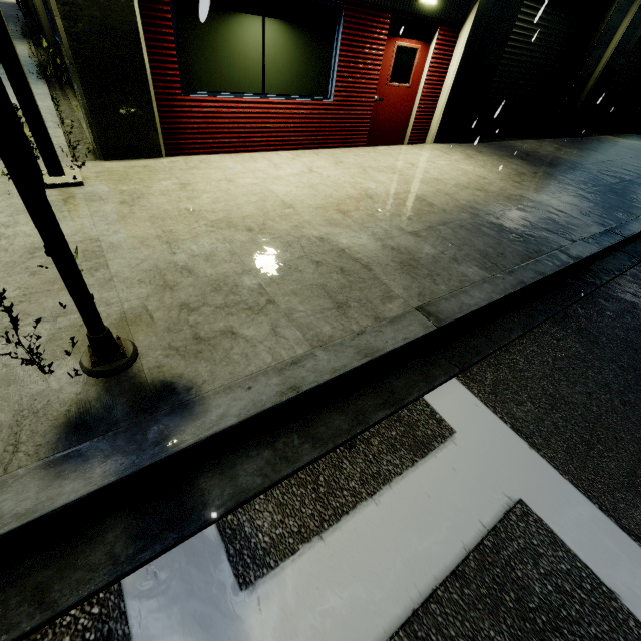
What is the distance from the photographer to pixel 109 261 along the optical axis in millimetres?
3281

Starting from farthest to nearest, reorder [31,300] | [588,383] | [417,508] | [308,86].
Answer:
1. [308,86]
2. [588,383]
3. [31,300]
4. [417,508]

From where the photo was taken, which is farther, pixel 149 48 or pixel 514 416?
pixel 149 48

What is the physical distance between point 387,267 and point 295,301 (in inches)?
52.6

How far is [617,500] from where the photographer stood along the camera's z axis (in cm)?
239

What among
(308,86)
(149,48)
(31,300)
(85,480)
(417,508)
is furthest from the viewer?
(308,86)

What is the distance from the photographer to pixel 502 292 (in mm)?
3756

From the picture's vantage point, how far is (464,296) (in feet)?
11.8

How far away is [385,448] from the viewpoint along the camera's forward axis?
246 cm

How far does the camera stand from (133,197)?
172 inches

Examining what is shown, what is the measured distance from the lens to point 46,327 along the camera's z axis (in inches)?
101

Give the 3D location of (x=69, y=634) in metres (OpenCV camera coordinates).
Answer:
(-1.22, 1.52, 1.55)

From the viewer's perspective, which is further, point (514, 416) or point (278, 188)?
point (278, 188)

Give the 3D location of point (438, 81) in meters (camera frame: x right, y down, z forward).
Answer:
(2.95, -6.00, 8.05)

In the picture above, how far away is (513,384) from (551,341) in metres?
1.03

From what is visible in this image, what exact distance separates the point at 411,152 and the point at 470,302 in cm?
607

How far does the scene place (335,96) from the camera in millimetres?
6820

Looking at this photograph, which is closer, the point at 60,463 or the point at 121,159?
the point at 60,463

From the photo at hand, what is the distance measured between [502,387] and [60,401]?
359 cm

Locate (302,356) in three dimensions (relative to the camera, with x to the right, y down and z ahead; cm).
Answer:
(-15, 29, 265)

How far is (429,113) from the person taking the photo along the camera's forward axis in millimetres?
8523

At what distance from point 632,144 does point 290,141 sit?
16102mm

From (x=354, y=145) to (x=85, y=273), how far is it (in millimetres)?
6840
